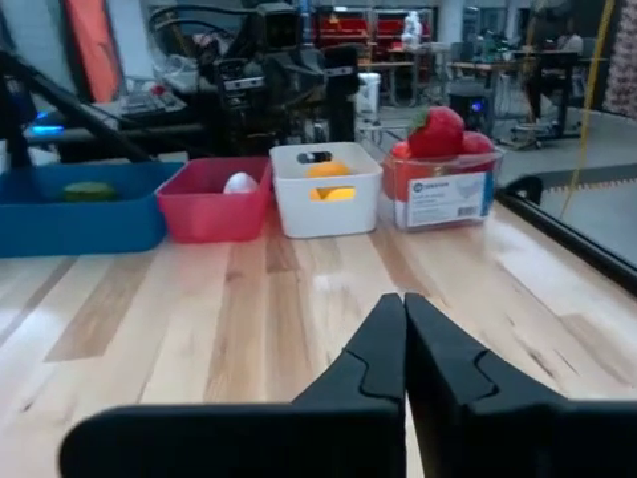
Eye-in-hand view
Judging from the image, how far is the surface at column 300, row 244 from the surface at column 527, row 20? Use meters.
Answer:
about 5.11 m
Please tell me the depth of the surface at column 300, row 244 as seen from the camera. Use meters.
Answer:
about 0.55 m
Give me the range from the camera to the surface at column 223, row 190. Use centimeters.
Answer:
about 72 cm
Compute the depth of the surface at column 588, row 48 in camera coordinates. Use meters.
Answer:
about 4.31 m
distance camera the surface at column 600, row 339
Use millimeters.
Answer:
about 342 mm
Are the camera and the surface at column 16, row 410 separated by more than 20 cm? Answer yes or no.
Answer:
yes
